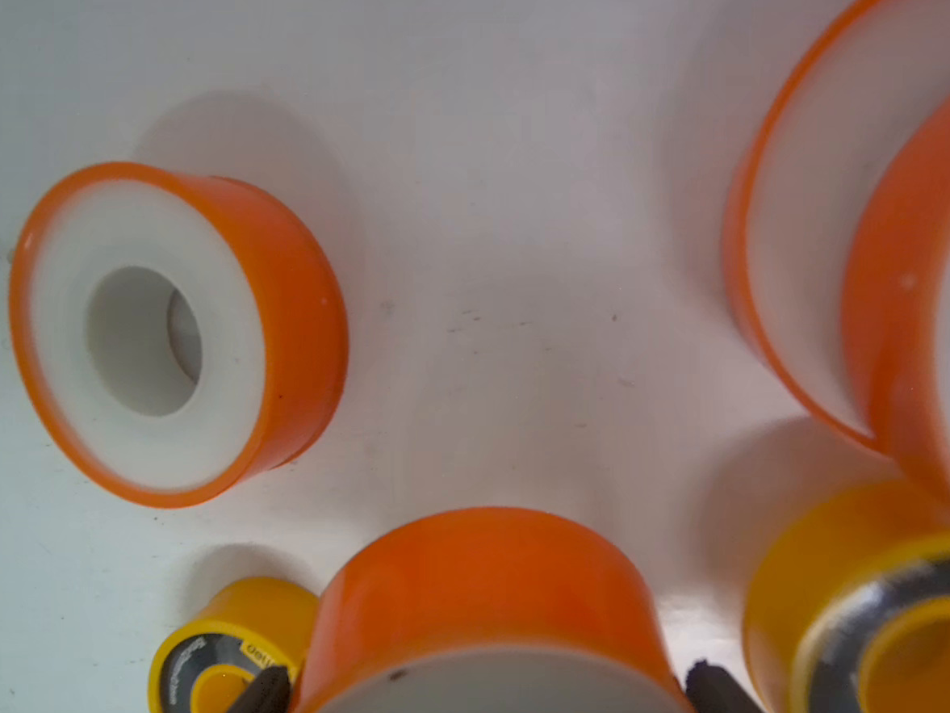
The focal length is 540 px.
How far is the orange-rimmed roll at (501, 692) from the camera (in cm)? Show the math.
Real size ≈ 5.0 cm
Edges: (296, 692), (681, 692)
Size in the image = 681 - 296 = 385 px
Depth = focal length · real size / size in the image = 540 · 5.0 / 385 = 7.0 cm
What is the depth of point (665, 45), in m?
0.104
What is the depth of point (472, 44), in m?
0.113
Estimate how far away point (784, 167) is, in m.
0.084
